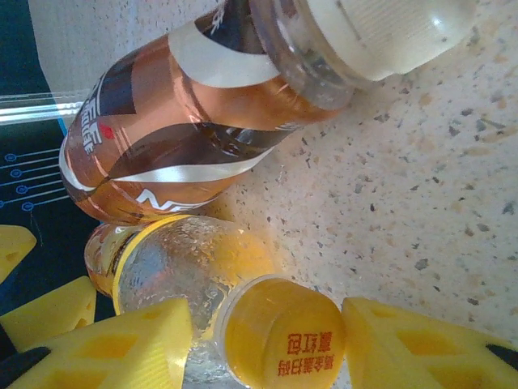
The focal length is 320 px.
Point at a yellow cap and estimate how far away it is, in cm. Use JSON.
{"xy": [285, 332], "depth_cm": 7.4}
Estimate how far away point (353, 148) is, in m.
0.093
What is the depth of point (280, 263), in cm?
13.9
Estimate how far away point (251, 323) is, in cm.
7.6
